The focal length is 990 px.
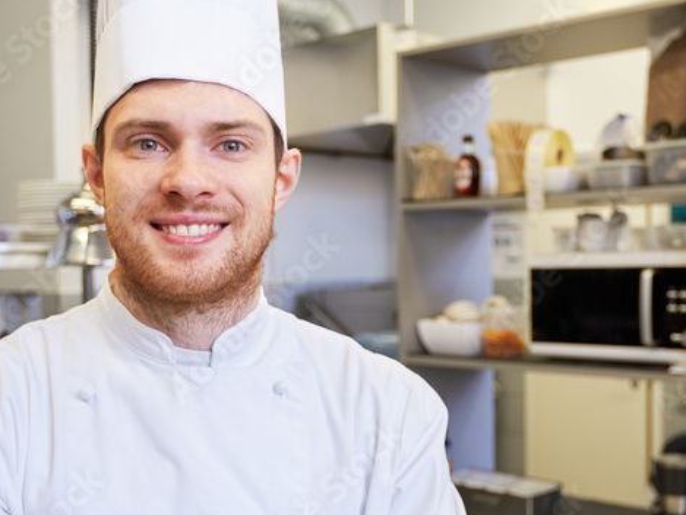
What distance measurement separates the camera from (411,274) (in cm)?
280

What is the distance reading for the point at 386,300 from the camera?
3.95 metres

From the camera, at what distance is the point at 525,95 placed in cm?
430

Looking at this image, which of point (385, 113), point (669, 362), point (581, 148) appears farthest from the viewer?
point (581, 148)

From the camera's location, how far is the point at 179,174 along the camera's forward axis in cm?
117

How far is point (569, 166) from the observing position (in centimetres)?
244

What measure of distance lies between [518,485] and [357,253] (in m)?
1.48

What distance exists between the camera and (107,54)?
1.28m

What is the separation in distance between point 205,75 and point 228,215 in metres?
0.18

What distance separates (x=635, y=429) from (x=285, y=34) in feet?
8.00

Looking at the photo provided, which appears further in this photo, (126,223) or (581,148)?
(581,148)

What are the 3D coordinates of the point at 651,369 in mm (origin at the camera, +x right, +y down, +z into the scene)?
(735, 266, 2316)

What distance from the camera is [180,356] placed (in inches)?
50.3

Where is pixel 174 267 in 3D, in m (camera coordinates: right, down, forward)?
(-0.20, 0.01, 1.19)

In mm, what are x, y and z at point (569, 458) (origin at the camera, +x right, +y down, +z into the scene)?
(1107, 981, 4740)

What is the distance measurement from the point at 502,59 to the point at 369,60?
774 mm

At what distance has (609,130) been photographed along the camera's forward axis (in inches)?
95.9

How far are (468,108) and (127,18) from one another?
71.0 inches

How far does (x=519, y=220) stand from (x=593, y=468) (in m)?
1.24

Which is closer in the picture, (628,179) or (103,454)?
(103,454)

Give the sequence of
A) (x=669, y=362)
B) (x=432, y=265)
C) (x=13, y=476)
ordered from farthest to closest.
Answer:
(x=432, y=265) → (x=669, y=362) → (x=13, y=476)

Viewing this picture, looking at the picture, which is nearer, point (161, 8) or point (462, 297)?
point (161, 8)

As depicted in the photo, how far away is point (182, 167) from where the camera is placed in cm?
118
